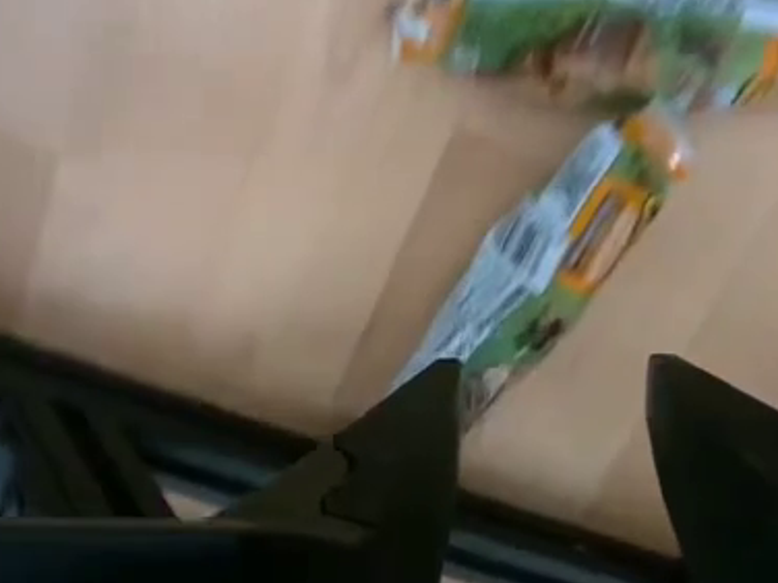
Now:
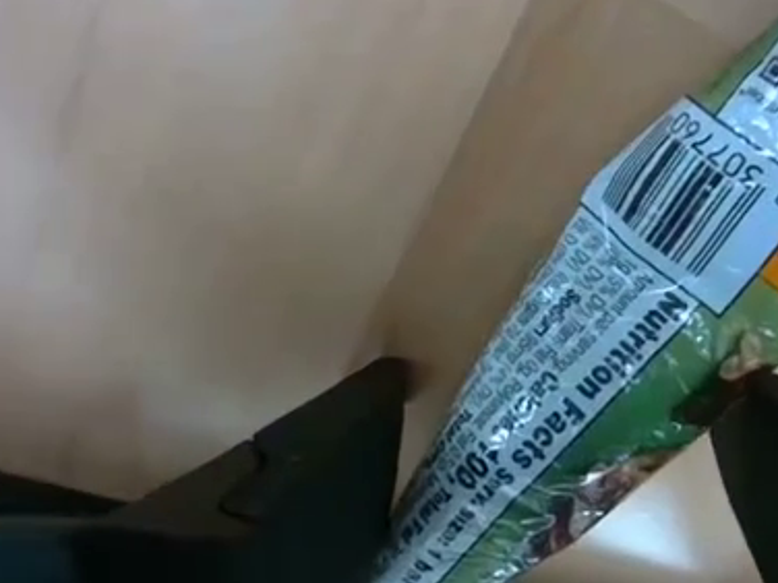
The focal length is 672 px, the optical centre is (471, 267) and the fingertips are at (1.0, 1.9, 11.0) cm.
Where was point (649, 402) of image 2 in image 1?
[504, 336]
